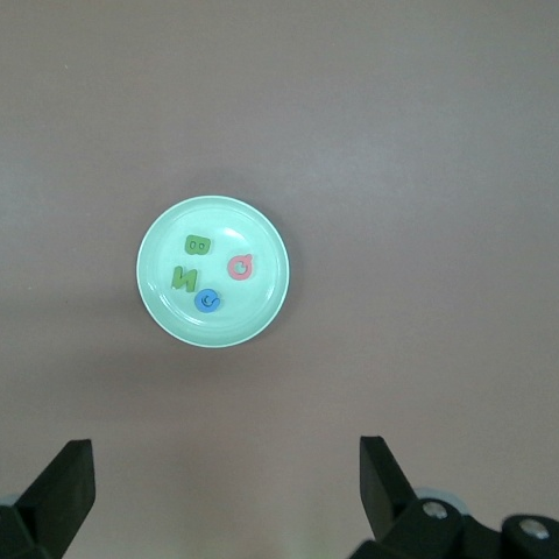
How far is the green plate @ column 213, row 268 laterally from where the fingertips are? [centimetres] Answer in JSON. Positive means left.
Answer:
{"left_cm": 4.2}
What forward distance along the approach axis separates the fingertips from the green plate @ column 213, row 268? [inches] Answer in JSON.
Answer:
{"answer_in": 17.6}
